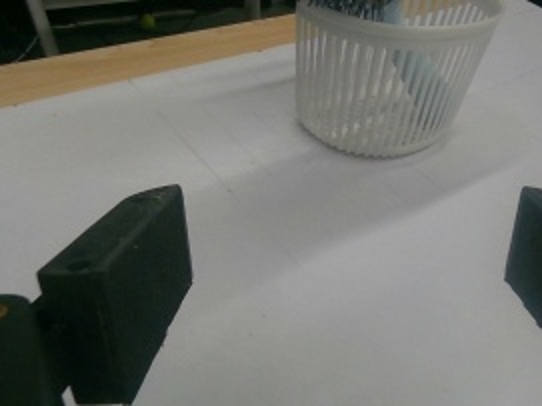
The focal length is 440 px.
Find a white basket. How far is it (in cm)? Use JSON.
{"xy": [385, 73], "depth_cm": 25.4}
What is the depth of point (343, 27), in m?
0.239
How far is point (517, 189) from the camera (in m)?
0.307
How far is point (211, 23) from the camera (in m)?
1.911
